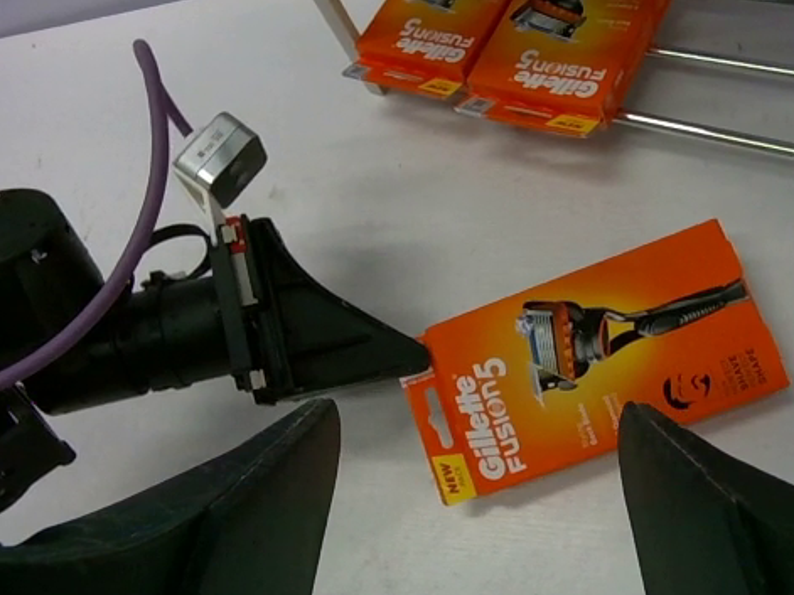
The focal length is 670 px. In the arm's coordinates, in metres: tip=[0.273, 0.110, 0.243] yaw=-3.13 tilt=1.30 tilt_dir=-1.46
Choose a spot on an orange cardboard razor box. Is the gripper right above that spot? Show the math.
Orange cardboard razor box: pixel (533, 378)
Spot straight below the gripper: (612, 527)
Error right in the image ≈ -0.033 m
Error up in the image ≈ 0.077 m
Image right, in the arm's axes = (cos(yaw), sin(yaw)) = (cos(-3.13), sin(-3.13)) = (-1.000, -0.012)
Image up, in the arm's axes = (-sin(yaw), cos(yaw)) = (0.012, -1.000)
Move = error right * image right + error up * image up = -0.033 * (-1.000, -0.012) + 0.077 * (0.012, -1.000) = (0.034, -0.077) m
Target = tip + move = (0.273, 0.110) + (0.034, -0.077) = (0.307, 0.033) m
Distance to move = sqrt(0.034^2 + (-0.077)^2) = 0.084 m
Lined up (within 0.02 m)? 0.084 >= 0.02, so no
